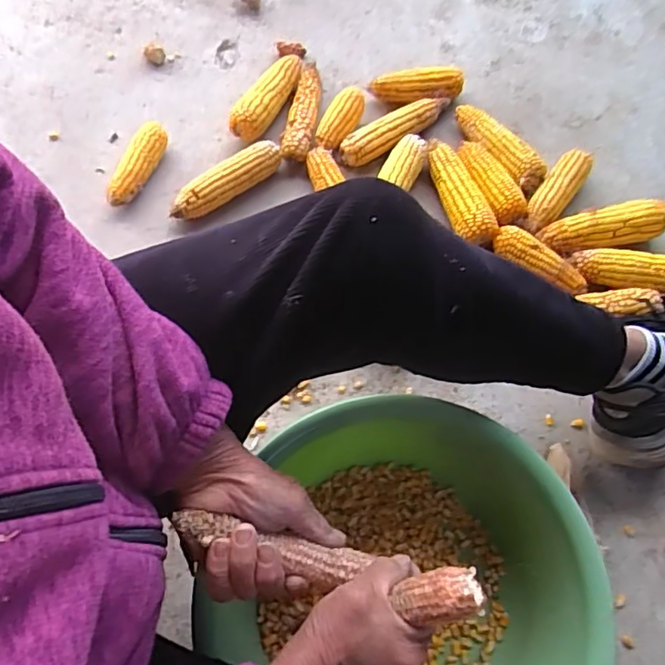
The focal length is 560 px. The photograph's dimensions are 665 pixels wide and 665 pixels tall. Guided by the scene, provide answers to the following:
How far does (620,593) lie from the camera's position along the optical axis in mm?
598

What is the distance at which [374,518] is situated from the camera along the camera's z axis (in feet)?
1.976

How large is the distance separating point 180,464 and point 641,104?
883 millimetres

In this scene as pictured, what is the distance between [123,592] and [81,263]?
18.4cm

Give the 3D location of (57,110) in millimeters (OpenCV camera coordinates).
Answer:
(-423, -340, 860)

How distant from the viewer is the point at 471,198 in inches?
28.90

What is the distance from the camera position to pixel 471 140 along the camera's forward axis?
80.3 cm

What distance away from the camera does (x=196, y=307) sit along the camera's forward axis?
0.377 m

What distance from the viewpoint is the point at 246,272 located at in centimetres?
37.3

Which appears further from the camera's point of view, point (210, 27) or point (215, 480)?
point (210, 27)

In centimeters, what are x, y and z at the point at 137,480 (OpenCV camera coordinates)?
(-12.2, 9.3, 35.2)

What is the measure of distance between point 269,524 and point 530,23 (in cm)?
92.7

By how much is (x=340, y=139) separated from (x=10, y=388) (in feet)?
2.178

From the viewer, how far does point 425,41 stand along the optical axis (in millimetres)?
931

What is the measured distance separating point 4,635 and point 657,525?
25.53 inches

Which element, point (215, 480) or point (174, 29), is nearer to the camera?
point (215, 480)

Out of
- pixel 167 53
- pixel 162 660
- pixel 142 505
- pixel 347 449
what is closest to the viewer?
pixel 142 505

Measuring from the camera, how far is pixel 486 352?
0.510 m

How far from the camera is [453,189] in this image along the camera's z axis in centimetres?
74.6

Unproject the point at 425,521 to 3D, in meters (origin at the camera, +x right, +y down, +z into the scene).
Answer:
(0.100, 0.204, 0.607)

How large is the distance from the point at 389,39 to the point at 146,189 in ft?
1.558

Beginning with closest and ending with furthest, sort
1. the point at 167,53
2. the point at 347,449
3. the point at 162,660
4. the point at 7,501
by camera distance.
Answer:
the point at 7,501 < the point at 162,660 < the point at 347,449 < the point at 167,53
